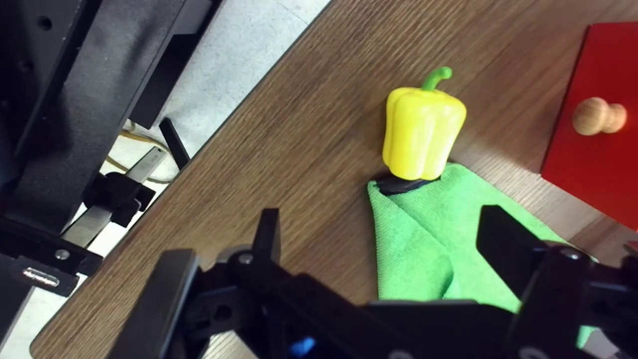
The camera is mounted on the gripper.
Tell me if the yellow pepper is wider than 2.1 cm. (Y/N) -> Y
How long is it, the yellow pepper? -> Looks like 7 cm.
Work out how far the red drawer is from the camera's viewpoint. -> The depth is 23 cm.
